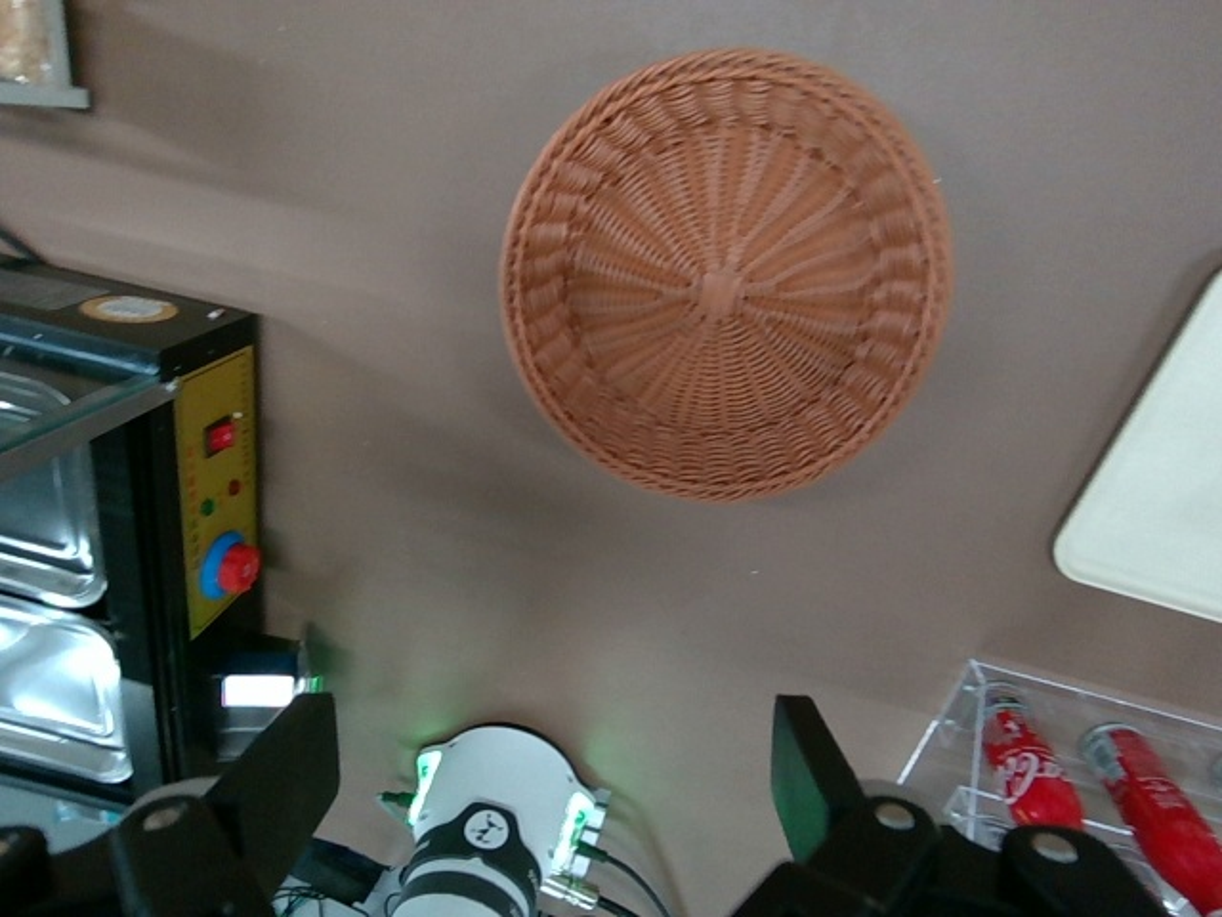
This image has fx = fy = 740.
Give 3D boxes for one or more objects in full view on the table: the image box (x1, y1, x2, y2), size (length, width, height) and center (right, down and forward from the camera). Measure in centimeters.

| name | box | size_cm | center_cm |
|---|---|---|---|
| round wicker basket | [502, 50, 953, 501] | [28.3, 28.1, 5.7] | [7.5, -11.7, 51.5] |

